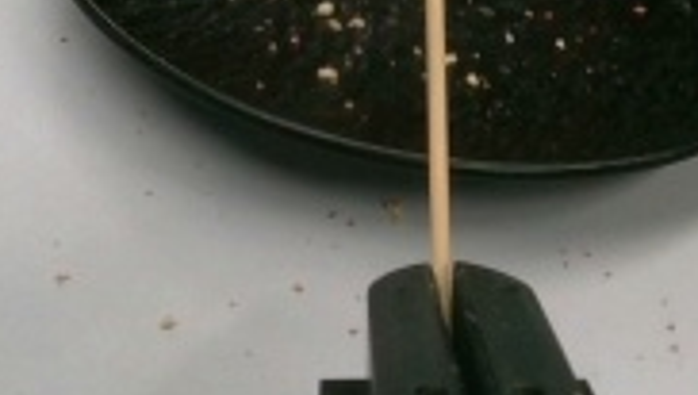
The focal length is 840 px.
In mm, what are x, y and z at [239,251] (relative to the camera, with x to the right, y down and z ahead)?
(-23, 12, 175)

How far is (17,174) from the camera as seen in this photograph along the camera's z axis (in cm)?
18.4

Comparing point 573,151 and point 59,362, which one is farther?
point 573,151

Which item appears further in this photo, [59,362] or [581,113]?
[581,113]

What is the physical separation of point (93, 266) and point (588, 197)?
0.371 ft

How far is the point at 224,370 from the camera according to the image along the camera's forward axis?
155 mm

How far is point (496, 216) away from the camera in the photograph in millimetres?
190

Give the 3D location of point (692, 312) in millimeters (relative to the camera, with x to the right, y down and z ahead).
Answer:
(74, 25, 177)

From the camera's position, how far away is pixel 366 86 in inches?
7.75

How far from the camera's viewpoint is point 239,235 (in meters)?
0.178

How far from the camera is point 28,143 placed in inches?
7.50

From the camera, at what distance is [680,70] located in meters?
0.212

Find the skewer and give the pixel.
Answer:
[435, 78]

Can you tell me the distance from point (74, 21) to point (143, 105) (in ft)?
0.124

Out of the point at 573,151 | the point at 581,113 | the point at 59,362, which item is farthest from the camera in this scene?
the point at 581,113

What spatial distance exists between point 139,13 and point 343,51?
0.048m

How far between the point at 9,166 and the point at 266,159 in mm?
56

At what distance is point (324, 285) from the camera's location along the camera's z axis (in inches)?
6.74
